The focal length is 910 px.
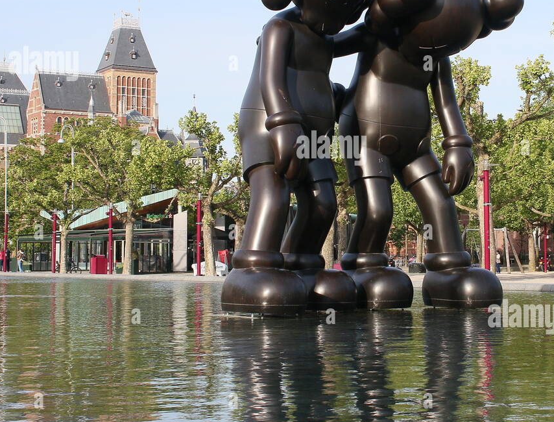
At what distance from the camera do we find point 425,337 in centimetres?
719

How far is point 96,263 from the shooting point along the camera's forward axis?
134ft

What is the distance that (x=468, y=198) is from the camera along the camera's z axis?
42106 millimetres

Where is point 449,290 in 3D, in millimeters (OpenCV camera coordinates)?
(1891, 874, 9903)

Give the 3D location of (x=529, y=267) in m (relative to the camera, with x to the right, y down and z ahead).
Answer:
(13.00, 2.94, 46.25)

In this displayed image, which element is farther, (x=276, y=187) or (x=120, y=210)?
(x=120, y=210)

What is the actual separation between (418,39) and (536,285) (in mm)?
12222

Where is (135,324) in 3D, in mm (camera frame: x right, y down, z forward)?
(-1407, 1136, 9218)

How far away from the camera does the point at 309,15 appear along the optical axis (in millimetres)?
9282

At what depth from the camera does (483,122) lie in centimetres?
2494

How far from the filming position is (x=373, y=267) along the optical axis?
10.2 m

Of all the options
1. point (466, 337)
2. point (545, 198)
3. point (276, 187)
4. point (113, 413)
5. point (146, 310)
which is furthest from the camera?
point (545, 198)

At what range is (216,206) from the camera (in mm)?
33679

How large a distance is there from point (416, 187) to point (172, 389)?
18.7 ft

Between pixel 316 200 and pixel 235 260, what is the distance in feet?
3.57

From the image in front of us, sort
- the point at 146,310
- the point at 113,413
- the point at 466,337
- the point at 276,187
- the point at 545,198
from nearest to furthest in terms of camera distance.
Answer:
1. the point at 113,413
2. the point at 466,337
3. the point at 276,187
4. the point at 146,310
5. the point at 545,198

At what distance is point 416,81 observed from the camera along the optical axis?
9.85m

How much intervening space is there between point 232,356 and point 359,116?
4.41 m

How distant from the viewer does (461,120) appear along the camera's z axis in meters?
10.2

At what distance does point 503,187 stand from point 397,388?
33.7 m

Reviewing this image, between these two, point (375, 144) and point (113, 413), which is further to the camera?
point (375, 144)

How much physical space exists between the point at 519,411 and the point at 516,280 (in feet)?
73.1

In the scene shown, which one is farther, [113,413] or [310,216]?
[310,216]
